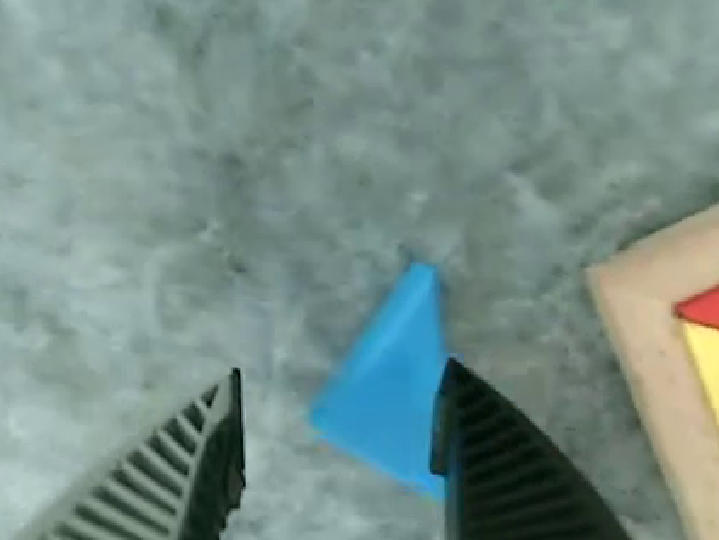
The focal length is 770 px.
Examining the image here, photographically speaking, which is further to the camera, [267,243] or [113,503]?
[267,243]

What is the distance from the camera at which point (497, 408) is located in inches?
4.40

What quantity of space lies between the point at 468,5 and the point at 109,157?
6.0cm

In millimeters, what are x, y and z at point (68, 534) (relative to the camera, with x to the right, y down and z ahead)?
(-33, 30, 87)

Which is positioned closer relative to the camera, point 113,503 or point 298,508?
point 113,503

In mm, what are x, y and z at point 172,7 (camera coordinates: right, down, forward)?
(-28, -40, 117)

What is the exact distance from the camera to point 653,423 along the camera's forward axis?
13.5 cm

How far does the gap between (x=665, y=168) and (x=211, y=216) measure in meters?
0.07

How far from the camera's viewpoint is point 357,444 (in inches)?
5.36

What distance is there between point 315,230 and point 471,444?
44 mm

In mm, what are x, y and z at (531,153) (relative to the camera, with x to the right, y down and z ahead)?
(27, -19, 127)

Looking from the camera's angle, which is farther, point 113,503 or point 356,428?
point 356,428

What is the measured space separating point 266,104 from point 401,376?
0.166 feet

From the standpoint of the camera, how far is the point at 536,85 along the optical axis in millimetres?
124

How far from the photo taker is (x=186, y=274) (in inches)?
5.02

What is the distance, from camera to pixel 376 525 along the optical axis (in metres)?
0.14

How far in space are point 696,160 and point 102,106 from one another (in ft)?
0.31

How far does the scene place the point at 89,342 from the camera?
12.9 cm

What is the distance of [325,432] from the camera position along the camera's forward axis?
136 mm

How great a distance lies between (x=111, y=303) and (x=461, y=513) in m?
0.07

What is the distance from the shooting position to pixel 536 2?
0.12 m
